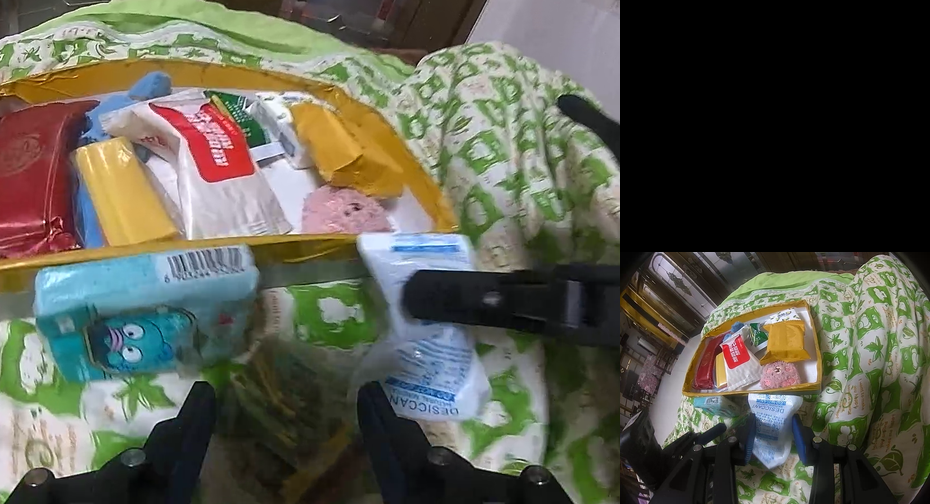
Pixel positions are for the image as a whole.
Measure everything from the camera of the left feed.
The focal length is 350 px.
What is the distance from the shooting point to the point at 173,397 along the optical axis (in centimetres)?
12.1

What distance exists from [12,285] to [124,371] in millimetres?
57

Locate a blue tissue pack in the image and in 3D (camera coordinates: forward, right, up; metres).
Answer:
[144,320], at (0.103, -0.054, -0.022)

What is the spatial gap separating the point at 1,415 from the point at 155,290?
0.095m

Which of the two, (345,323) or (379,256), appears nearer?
(379,256)

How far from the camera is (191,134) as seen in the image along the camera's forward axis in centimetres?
15.8

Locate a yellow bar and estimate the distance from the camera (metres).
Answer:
(122, 191), 0.148 metres

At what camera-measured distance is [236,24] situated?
0.355 m

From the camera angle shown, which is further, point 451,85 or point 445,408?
point 451,85

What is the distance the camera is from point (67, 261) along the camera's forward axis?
94 mm

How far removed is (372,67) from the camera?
379mm

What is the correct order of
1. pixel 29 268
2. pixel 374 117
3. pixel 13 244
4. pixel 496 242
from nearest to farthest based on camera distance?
pixel 29 268
pixel 13 244
pixel 496 242
pixel 374 117

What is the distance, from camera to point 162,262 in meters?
0.099

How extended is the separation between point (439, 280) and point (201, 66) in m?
0.238

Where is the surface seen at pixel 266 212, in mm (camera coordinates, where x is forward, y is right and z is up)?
(182, -23, 21)

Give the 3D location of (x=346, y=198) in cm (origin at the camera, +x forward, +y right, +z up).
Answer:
(19.0, 2.1, 3.0)

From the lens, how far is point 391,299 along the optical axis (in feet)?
0.446

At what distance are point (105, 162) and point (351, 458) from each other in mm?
186

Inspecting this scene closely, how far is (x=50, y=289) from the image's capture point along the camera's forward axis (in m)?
0.080

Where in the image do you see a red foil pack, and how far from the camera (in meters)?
[16, 185], 0.125 meters
